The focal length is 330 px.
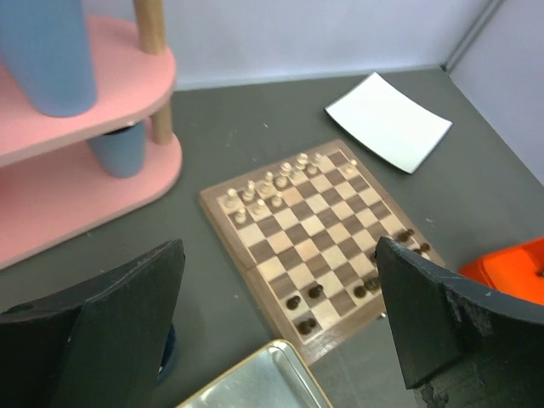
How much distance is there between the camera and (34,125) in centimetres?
31.1

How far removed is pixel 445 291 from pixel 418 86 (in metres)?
0.84

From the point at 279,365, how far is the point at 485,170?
58.8 centimetres

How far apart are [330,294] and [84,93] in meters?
0.38

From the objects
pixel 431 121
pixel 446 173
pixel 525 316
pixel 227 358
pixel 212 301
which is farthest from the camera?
pixel 431 121

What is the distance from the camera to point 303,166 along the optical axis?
52.6 centimetres

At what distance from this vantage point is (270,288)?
1.464ft

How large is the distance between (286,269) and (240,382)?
0.15 m

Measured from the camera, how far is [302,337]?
0.42m

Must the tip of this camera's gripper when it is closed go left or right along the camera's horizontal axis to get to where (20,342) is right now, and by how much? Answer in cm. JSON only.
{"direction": "left", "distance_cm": 4.6}

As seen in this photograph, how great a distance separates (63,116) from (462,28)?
924 mm

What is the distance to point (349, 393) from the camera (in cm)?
42.1

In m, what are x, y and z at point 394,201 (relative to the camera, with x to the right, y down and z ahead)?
(0.202, -0.005, 0.567)

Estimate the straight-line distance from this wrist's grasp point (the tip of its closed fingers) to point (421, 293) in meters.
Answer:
0.07

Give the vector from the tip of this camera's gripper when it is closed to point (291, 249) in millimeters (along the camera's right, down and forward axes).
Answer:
(22, 46, 334)

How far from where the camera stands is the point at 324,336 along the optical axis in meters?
0.43

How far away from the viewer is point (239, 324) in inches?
17.30

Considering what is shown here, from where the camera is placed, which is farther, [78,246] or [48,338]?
[78,246]

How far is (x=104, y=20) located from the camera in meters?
0.41

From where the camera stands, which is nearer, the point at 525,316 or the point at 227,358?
the point at 525,316

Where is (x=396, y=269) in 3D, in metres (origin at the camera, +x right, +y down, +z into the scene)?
(0.044, 0.024, 0.123)

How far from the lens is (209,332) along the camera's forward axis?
16.82 inches

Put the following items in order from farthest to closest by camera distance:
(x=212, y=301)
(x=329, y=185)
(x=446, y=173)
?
(x=446, y=173)
(x=329, y=185)
(x=212, y=301)

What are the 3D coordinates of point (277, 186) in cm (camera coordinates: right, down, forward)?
(0.2, -2.9, 53.6)

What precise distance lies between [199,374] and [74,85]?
343 millimetres

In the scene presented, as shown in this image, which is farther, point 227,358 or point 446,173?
point 446,173

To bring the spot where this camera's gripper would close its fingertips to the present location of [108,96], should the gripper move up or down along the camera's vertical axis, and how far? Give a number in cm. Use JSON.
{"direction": "up", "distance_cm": 13.3}
